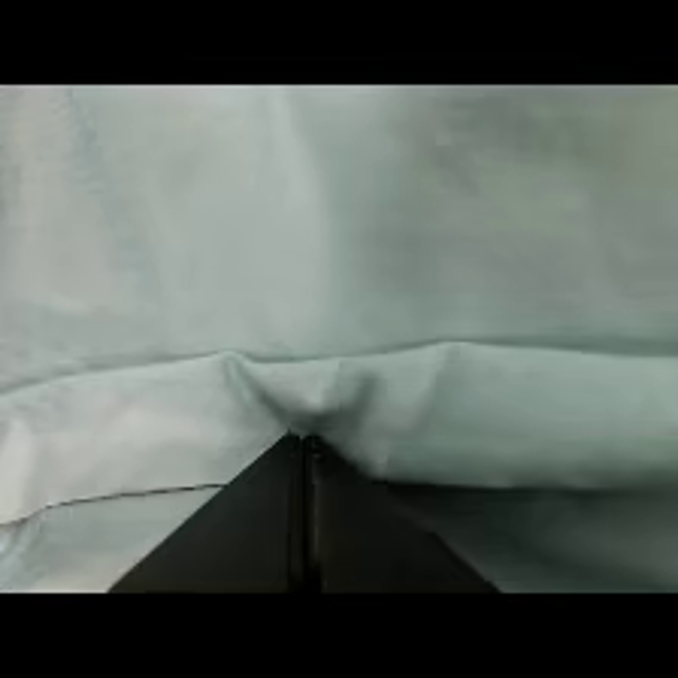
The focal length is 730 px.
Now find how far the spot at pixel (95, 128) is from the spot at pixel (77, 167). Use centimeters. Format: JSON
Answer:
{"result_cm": 0.9}
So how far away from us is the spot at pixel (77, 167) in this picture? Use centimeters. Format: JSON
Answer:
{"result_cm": 15.3}
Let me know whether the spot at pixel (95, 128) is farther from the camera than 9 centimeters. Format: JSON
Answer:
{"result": true}
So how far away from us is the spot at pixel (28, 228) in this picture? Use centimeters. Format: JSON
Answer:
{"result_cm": 15.4}
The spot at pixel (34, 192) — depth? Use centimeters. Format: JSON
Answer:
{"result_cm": 15.4}
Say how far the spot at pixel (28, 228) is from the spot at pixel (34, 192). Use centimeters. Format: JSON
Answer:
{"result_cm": 0.8}
